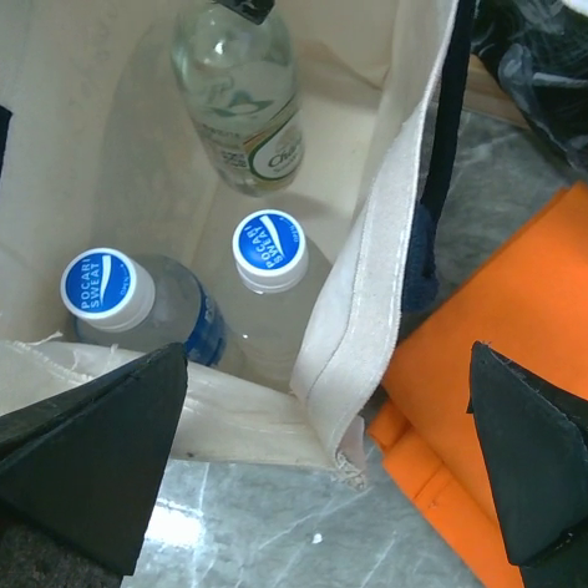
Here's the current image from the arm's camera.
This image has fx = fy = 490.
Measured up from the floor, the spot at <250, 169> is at 12.6 cm.
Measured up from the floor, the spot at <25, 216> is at 21.5 cm.
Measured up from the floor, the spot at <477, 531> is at 2.3 cm.
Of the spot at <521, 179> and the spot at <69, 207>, the spot at <69, 207> is higher.
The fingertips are 24.4 cm off the floor.
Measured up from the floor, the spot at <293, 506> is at 0.0 cm.
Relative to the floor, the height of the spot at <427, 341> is 4.0 cm.
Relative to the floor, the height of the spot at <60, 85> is 21.5 cm.
